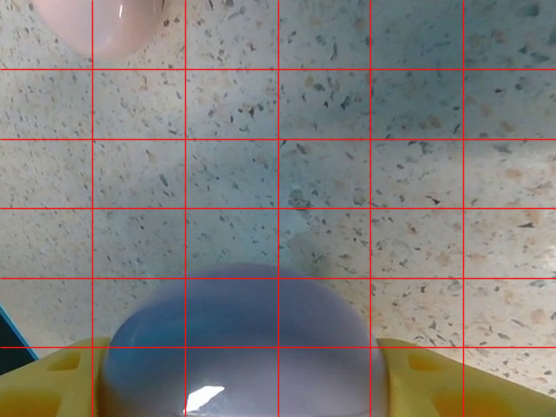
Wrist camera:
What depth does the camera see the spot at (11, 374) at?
7.3 cm
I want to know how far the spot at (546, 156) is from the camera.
10.6 cm
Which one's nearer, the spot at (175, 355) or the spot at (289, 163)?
the spot at (175, 355)
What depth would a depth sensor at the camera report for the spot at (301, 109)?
13.4 cm
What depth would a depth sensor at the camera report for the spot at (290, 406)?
7.0 cm
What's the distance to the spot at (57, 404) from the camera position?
6.8 cm
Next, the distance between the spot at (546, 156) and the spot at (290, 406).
7.7 cm
